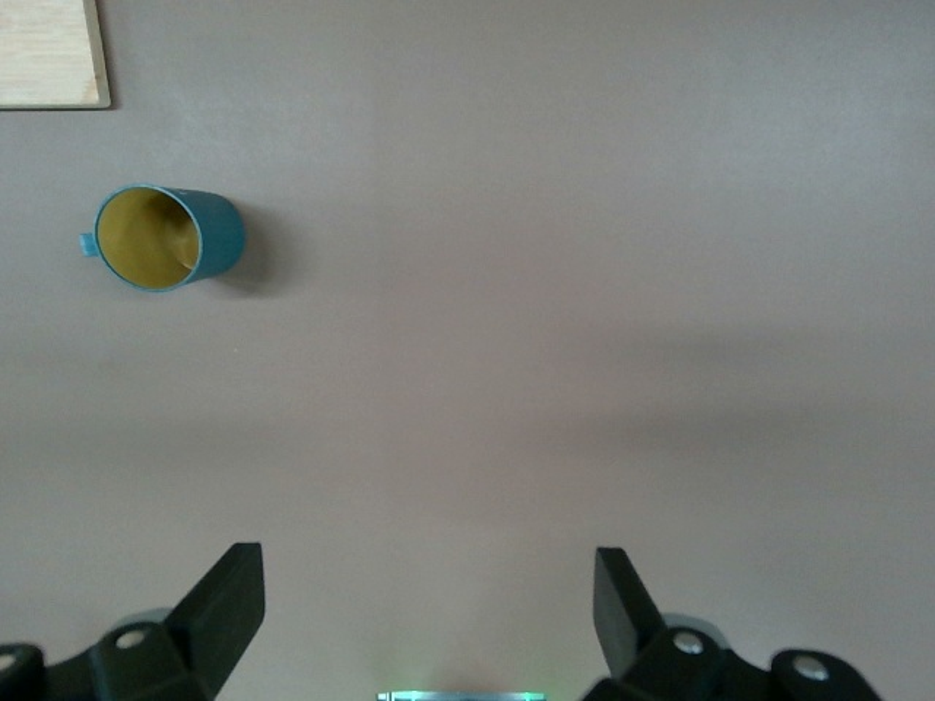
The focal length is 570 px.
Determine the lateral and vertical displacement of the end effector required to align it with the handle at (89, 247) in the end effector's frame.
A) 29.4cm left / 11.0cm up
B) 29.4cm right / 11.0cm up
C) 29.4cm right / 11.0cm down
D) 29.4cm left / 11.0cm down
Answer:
A
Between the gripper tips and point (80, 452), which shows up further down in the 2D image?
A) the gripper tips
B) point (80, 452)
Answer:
A
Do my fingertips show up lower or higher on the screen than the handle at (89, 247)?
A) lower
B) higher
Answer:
A
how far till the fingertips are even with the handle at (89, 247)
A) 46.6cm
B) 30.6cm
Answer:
B
